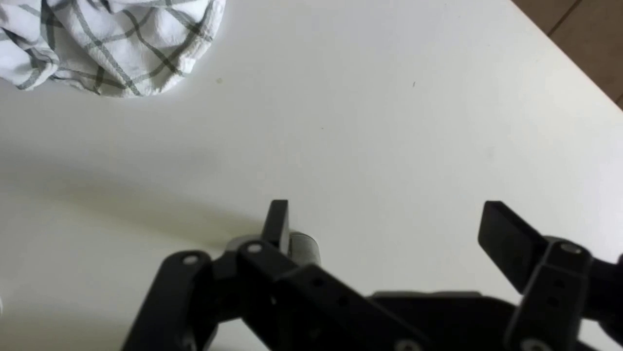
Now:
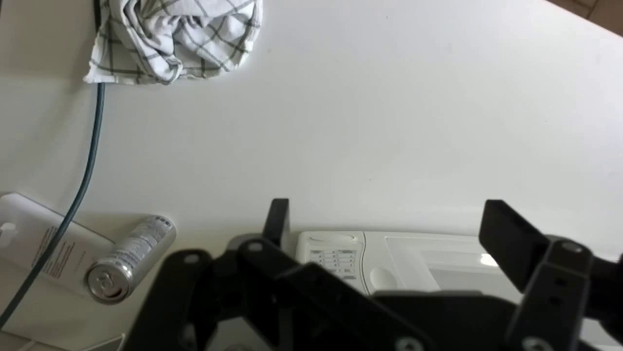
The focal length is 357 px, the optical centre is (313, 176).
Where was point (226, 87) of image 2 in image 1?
[134, 118]
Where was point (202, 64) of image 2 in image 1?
[99, 71]
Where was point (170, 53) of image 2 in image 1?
[35, 40]
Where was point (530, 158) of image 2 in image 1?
hidden
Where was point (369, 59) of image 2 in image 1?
[369, 138]
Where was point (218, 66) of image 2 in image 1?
[122, 84]
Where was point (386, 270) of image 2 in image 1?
out of view
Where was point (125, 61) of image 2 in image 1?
out of view
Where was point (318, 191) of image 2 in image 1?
hidden
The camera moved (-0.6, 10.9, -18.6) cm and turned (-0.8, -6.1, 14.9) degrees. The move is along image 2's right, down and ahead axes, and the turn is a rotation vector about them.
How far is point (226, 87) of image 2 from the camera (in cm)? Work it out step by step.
Same point in image 1: (134, 118)
Lens distortion: small
Without the rotation = (134, 118) rotated by (0.8, 6.1, -14.9) degrees = (170, 157)
Shift in y = 157 - 87 = 70 px
Pixels from centre = 157 - 176 = -19 px
Depth = (focal length * move down - pixels from centre * move ahead) / shift = (357 * 10.9 - (-19) * (-18.6)) / 70 = (3891.3 - 353.4) / 70 = 3537.9 / 70 = 50.5 cm
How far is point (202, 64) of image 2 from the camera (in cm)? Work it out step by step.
Same point in image 1: (99, 71)
Lens distortion: small
Without the rotation = (99, 71) rotated by (0.8, 6.1, -14.9) degrees = (128, 123)
Shift in x = 128 - 202 = -74 px
Pixels from centre = 128 - 313 = -185 px
Depth = (focal length * move right - pixels from centre * move ahead) / shift = (357 * (-0.6) - (-185) * (-18.6)) / (-74) = (-214.2 - 3441) / (-74) = -3655.2 / (-74) = 49.4 cm
